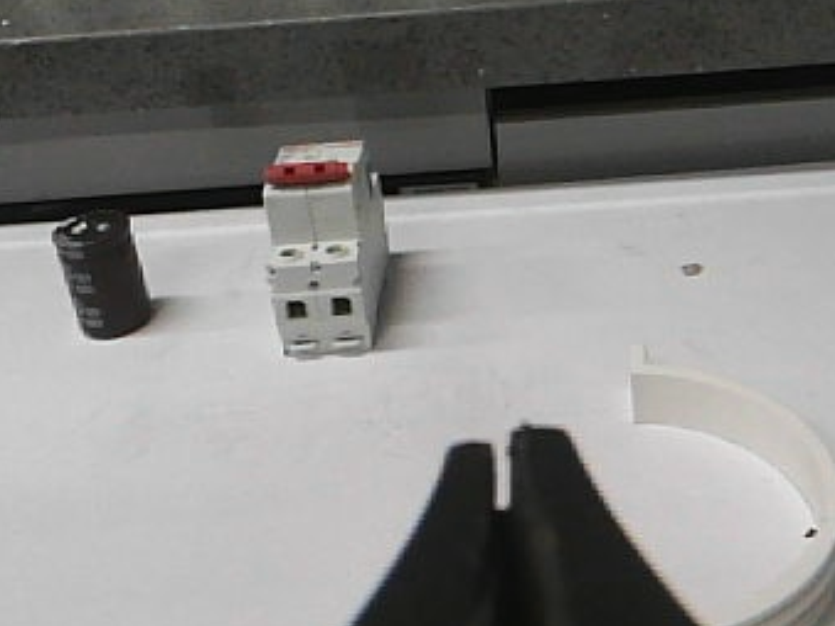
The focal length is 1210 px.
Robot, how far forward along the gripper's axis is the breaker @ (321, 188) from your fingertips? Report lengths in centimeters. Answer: 33.7
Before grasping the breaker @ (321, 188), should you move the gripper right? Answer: no
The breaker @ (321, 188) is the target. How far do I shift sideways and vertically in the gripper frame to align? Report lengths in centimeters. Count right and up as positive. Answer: -7.3, -8.8
